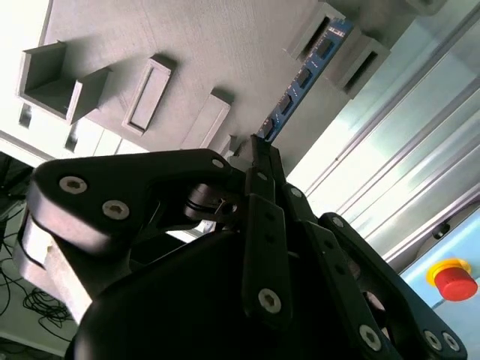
| the red button measured width (m) | 0.027 |
